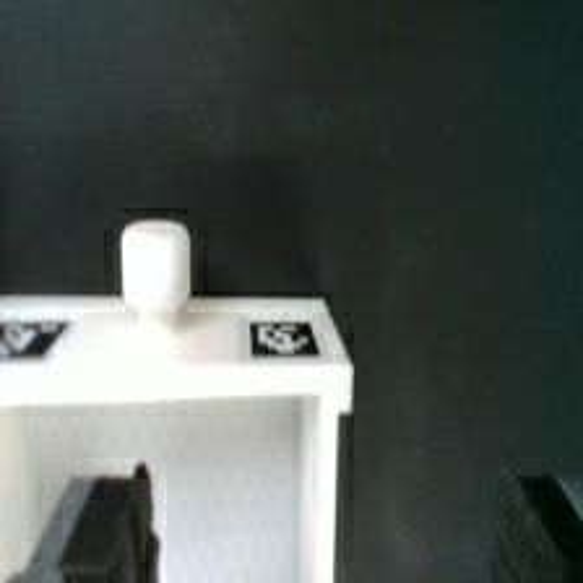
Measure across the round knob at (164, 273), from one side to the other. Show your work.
True span ~ 1.8 cm
Opposite edges: (123, 273), (188, 273)
Span in the image = 188 - 123 = 65 px
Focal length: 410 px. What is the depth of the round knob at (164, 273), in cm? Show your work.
Depth = focal length * true span / span in the image = 410 * 1.8 / 65 = 11.4 cm
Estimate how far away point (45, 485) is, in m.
0.151
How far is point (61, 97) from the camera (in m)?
0.137
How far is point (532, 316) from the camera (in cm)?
16.9
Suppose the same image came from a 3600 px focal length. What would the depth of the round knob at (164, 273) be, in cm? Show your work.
Depth = focal length * true span / span in the image = 3600 * 1.8 / 65 = 99.7 cm
